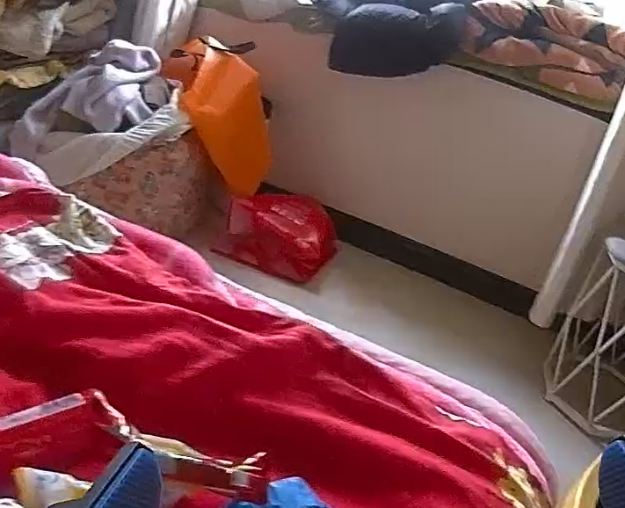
In the real scene, the spot at pixel [428, 191] and the spot at pixel [210, 122] are separated by 0.67 metres, point to point.
The z-distance from the camera to the spot at pixel [287, 101] is 1.71 metres.
The distance from the camera to the spot at pixel [359, 270] comes out to 1.65 metres.
The spot at pixel [210, 122] has a depth from the camera of 1.46 metres.
Depth comparison of the spot at pixel [8, 291] and the spot at pixel [428, 191]: the farther is the spot at pixel [428, 191].
The spot at pixel [42, 279] sits 0.42 metres from the camera.
In the real scene, the spot at pixel [359, 270] and the spot at pixel [42, 279] are separated by 1.28 metres, point to point.
The spot at pixel [103, 18] lies at roughly 1.62 metres from the camera.
